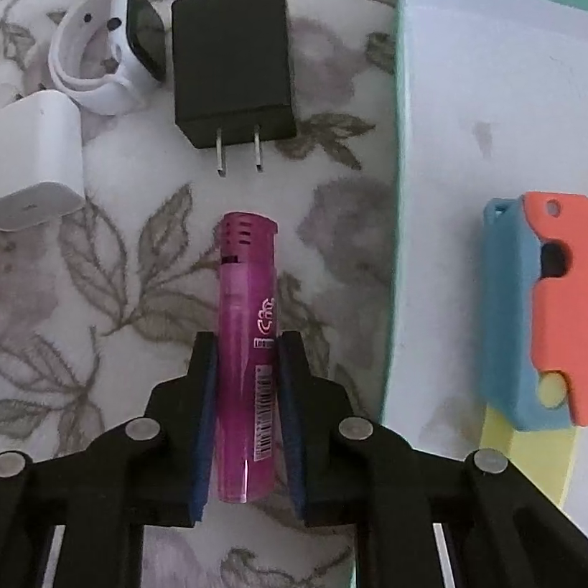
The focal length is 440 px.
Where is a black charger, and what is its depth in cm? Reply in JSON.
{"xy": [228, 39], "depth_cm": 13.9}
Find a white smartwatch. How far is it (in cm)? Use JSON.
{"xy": [136, 35], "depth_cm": 15.1}
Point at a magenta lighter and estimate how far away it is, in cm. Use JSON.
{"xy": [244, 437], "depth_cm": 11.0}
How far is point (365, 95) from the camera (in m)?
0.155
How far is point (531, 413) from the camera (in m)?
0.096
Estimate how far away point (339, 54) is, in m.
0.162
